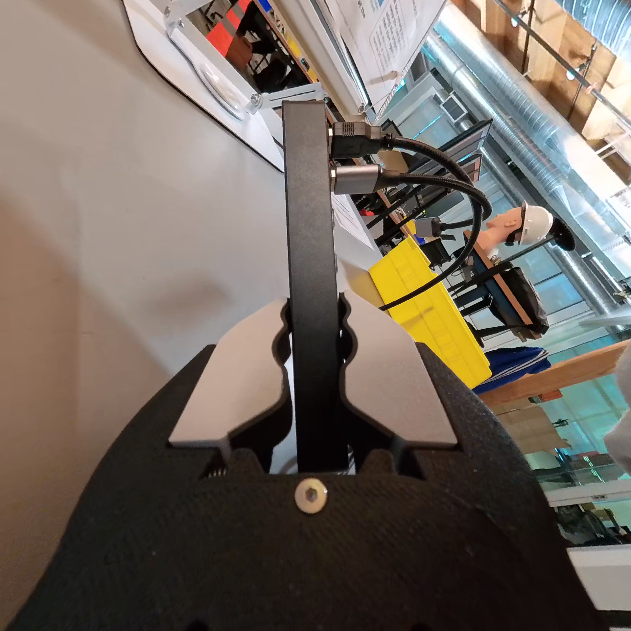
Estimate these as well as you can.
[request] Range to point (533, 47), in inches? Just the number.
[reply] 148.4
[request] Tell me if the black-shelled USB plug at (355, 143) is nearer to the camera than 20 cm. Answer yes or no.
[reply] Yes.
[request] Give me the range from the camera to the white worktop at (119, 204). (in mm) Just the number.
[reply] 152
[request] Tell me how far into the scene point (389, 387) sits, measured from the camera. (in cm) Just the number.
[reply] 7.8
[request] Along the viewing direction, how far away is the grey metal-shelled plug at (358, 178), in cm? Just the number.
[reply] 12.7
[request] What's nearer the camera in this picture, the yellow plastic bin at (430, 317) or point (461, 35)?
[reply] yellow plastic bin at (430, 317)
